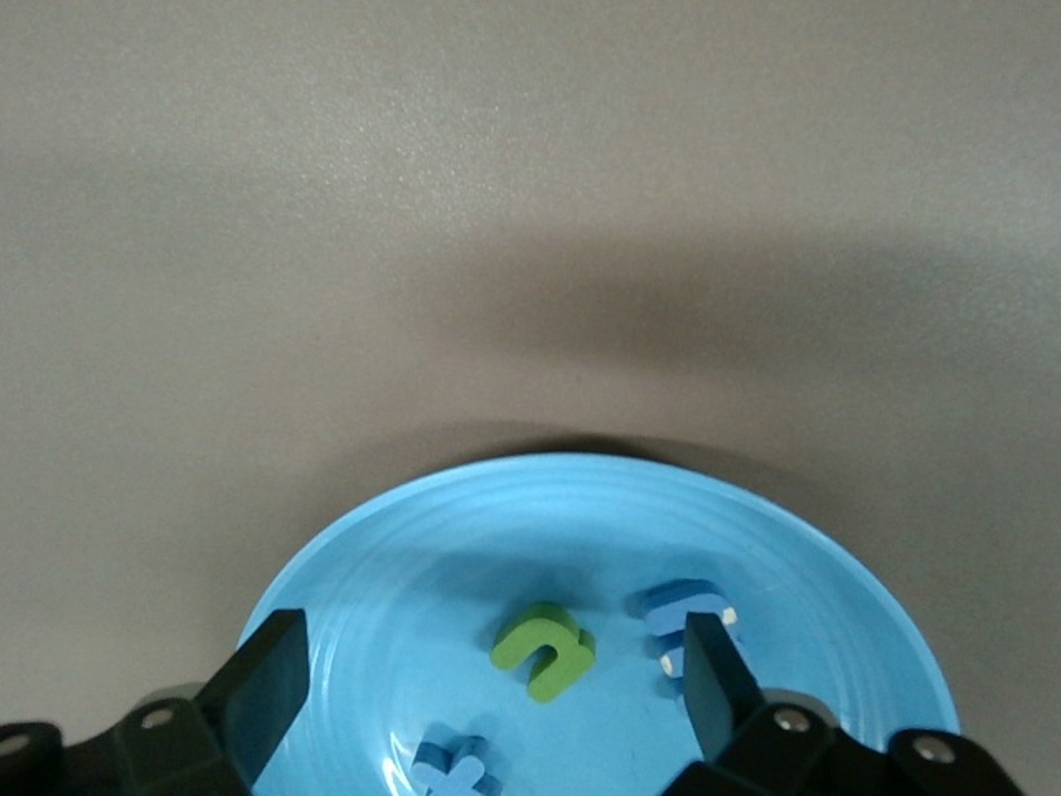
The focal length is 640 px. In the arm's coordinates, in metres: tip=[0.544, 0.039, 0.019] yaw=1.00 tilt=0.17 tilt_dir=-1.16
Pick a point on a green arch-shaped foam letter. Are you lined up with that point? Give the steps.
Green arch-shaped foam letter: pixel (544, 649)
Where the gripper would land: (507, 600)
Error right in the picture ≈ 0.011 m
Error up in the picture ≈ -0.015 m
Picture right, in the arm's axes = (cos(yaw), sin(yaw)) = (cos(1.00), sin(1.00)) = (0.540, 0.841)
Picture up, in the arm's axes = (-sin(yaw), cos(yaw)) = (-0.841, 0.540)
Move = error right · picture right + error up · picture up = 0.011 · (0.540, 0.841) + (-0.015) · (-0.841, 0.540) = (0.019, 0.001) m
Goal = tip + move = (0.544, 0.039) + (0.019, 0.001) = (0.563, 0.040) m
Distance to move = √(0.019² + 0.001²) = 0.019 m
Lined up (within 0.02 m)? 0.019 < 0.02, so yes
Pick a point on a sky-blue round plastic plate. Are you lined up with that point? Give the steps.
Sky-blue round plastic plate: pixel (829, 572)
Where the gripper would land: (507, 600)
Error right in the picture ≈ 0.083 m
Error up in the picture ≈ 0.020 m
Picture right, in the arm's axes = (cos(yaw), sin(yaw)) = (cos(1.00), sin(1.00)) = (0.540, 0.841)
Picture up, in the arm's axes = (-sin(yaw), cos(yaw)) = (-0.841, 0.540)
Move = error right · picture right + error up · picture up = 0.083 · (0.540, 0.841) + 0.020 · (-0.841, 0.540) = (0.028, 0.081) m
Goal = tip + move = (0.544, 0.039) + (0.028, 0.081) = (0.572, 0.120) m
Distance to move = √(0.028² + 0.081²) = 0.086 m
Lined up (within 0.02 m)? 0.086 ≥ 0.02, so no
